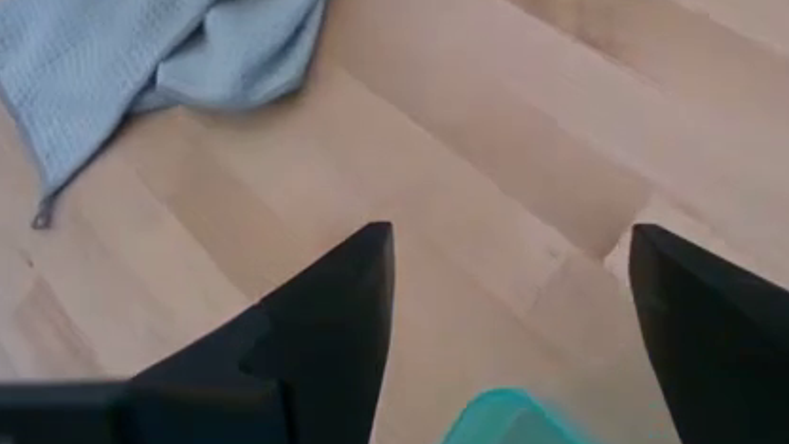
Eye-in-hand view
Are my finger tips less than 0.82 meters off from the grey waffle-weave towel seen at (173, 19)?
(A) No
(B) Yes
B
